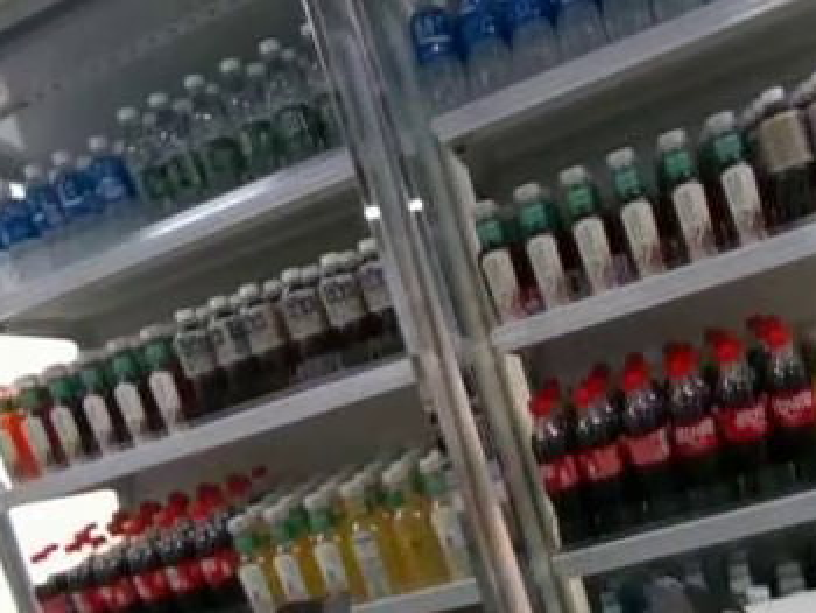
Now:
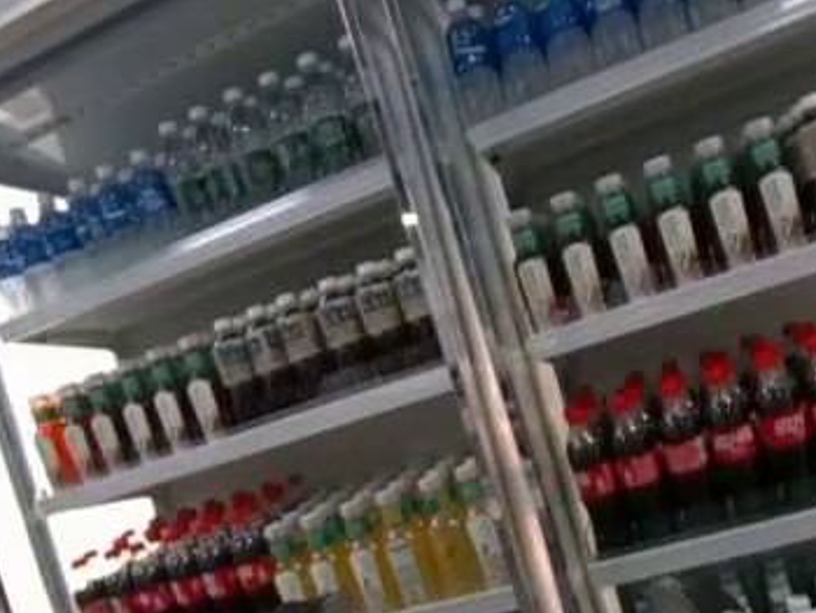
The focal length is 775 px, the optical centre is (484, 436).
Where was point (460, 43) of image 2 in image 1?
[424, 32]
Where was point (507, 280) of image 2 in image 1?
[472, 272]
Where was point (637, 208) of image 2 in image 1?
[601, 200]
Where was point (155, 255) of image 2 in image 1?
[115, 244]
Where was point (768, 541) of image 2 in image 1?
[730, 533]
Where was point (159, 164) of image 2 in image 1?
[119, 151]
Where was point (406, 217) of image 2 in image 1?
[368, 209]
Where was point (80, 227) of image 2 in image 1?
[37, 215]
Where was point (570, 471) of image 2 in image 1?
[534, 464]
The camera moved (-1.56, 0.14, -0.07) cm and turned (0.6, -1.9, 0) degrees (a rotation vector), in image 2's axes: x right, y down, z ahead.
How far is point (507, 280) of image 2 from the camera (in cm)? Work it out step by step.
Match in image 1: (472, 272)
Lens distortion: small
Corrected for the turn = (472, 272) rotated by (-0.6, 1.9, 0) degrees = (498, 280)
Disparity in x = 498 - 507 = -9 px, too small to triangulate
Depth by eye ≈ 117.2 cm
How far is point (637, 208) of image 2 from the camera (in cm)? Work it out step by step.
Match in image 1: (601, 200)
Lens distortion: small
Corrected for the turn = (601, 200) rotated by (-0.6, 1.9, 0) degrees = (627, 208)
Disparity in x = 627 - 637 = -10 px
Pixels from centre = 627 - 484 = 143 px
Depth = (focal length * move right - pixels from centre * move ahead) / disparity = (775 * (-1.56) - 143 * (-0.07)) / (-10) = (-1209 - (-10.01)) / (-10) = -1198.99 / (-10) = 119.9 cm
